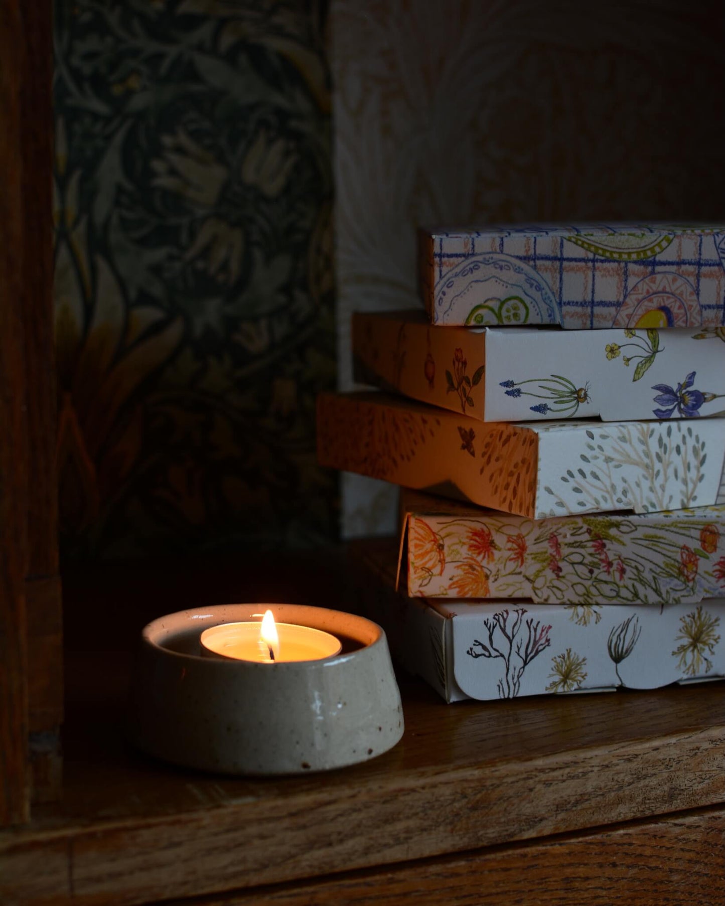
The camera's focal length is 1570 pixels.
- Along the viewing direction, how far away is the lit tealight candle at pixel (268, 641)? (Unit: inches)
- 17.1 in.
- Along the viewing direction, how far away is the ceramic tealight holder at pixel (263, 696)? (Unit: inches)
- 15.6 in.
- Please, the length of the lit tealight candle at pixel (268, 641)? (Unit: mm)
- 40 mm.
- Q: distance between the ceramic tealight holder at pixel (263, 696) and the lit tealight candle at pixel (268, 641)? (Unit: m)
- 0.038 m.
